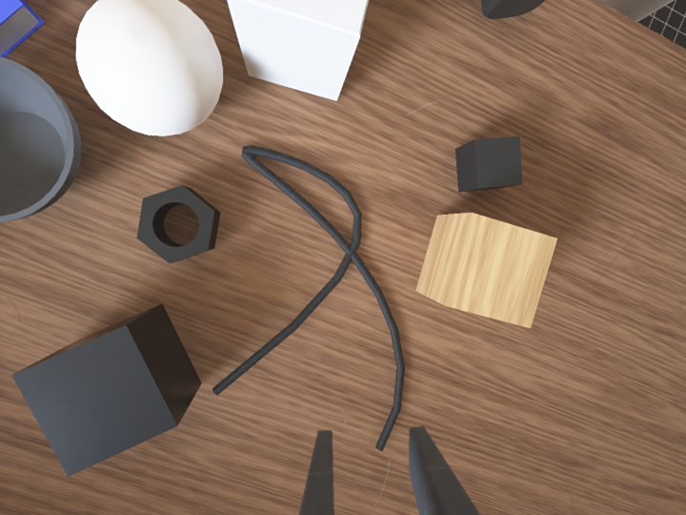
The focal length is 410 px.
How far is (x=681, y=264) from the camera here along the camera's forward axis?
0.957 ft

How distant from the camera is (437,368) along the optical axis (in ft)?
0.900

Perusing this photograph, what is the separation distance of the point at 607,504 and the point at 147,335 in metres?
0.337

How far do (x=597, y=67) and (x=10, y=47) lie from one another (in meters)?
0.357

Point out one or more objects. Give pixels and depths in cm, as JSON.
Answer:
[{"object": "bowl", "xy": [33, 143], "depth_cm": 23.0}, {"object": "block", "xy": [486, 267], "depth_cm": 21.9}, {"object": "ball", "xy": [150, 64], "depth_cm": 17.9}, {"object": "cube", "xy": [489, 164], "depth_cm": 23.9}, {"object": "nut", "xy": [156, 219], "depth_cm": 23.2}]

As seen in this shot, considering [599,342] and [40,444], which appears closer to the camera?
[40,444]

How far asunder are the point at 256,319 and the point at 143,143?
124 millimetres

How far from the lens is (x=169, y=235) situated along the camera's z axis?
0.809 ft

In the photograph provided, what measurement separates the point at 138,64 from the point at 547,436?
332 millimetres

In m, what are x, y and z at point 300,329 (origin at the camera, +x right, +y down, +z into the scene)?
(-0.027, 0.046, 0.261)

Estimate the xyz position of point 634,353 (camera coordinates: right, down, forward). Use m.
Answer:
(0.208, 0.068, 0.292)

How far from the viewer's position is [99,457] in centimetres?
19.7

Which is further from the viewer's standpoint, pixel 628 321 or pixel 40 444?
pixel 628 321

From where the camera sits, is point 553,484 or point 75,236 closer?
point 75,236

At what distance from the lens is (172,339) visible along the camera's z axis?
0.791 feet

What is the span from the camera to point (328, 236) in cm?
25.9

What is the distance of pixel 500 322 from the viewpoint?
278 millimetres

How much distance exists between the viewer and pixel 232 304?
254 mm
